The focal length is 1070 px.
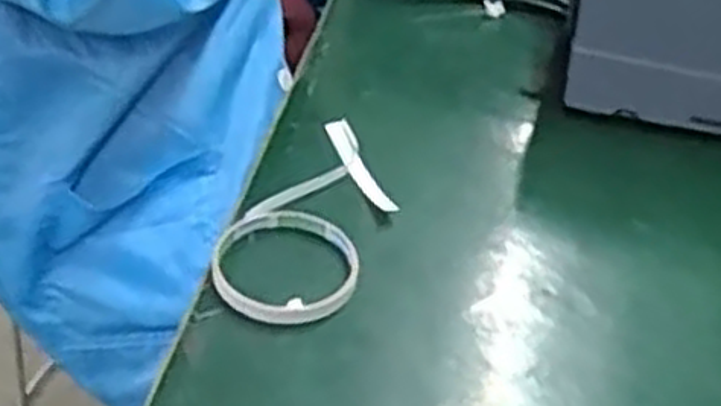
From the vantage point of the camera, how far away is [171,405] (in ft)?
1.712

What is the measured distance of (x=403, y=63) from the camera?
0.769 m

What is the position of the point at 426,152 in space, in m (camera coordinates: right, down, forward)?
(0.042, -0.032, 0.689)

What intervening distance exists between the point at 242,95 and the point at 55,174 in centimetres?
16.5

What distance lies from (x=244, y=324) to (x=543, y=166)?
237 millimetres

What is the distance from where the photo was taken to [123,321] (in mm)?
861

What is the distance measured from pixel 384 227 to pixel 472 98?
0.155 metres

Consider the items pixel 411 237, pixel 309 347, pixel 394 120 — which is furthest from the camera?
pixel 394 120

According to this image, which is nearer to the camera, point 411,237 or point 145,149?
point 411,237

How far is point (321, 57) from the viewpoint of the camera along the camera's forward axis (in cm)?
77.0

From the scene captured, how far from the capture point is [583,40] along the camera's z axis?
2.302 feet

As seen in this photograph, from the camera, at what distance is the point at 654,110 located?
72.4cm

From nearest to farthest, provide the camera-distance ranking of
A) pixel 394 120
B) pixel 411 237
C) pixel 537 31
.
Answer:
pixel 411 237 < pixel 394 120 < pixel 537 31

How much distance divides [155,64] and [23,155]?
0.420ft

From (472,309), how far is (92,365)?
0.412m

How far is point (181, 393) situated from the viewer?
53.0 centimetres

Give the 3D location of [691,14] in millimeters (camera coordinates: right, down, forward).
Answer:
(207, -118, 686)

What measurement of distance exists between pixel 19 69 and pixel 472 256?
0.385 meters

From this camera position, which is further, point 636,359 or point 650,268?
point 650,268

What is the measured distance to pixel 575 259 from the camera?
2.062ft

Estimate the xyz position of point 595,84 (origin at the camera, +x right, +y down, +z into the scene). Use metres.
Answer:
(0.155, -0.078, 0.720)

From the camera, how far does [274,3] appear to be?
89.3 cm

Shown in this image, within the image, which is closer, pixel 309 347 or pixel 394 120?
pixel 309 347
